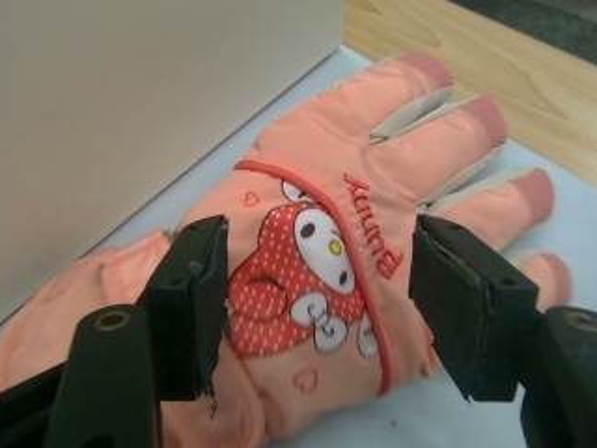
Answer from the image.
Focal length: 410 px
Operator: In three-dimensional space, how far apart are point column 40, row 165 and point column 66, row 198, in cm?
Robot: 1.8 centimeters.
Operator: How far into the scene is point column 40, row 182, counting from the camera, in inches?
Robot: 5.7 inches.
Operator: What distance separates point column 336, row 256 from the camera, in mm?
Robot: 115 millimeters.
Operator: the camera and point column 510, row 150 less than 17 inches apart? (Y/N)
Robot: Y.
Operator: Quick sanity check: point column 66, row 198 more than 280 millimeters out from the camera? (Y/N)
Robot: N.
